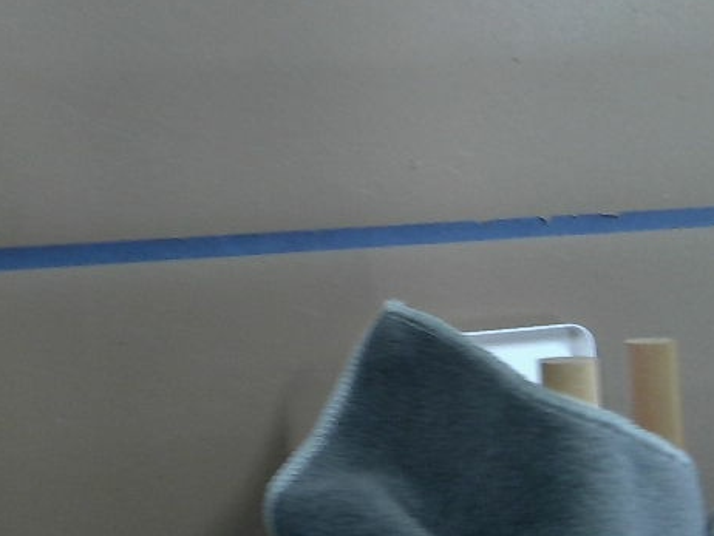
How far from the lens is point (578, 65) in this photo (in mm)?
349

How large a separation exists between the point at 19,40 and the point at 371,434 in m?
0.23

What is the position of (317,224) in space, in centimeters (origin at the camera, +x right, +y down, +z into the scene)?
(-1.8, -2.0, 32.3)

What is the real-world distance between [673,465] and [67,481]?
0.23 metres

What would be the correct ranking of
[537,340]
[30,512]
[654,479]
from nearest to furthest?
[654,479]
[30,512]
[537,340]

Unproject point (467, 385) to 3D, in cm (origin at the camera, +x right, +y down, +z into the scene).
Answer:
(3.8, 4.0, 24.8)

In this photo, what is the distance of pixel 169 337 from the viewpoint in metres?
0.31

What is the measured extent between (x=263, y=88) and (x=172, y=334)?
0.12 meters

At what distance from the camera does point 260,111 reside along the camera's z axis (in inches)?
12.72

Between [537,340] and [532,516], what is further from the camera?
[537,340]

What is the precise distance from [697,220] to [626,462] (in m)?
0.17

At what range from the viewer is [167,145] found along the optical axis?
0.32 m

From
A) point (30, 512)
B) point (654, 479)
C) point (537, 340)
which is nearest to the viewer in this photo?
point (654, 479)

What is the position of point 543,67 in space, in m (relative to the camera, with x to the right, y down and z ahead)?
(0.089, -0.096, 0.346)

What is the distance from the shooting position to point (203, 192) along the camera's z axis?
317 millimetres

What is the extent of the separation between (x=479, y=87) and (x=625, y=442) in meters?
0.18

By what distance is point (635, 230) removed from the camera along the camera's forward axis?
347 mm

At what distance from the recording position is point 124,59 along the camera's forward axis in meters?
0.32

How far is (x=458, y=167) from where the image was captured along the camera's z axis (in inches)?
13.22

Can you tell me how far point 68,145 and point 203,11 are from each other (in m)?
0.09

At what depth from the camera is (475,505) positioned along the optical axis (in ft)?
0.78

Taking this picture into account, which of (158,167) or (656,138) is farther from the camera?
(656,138)
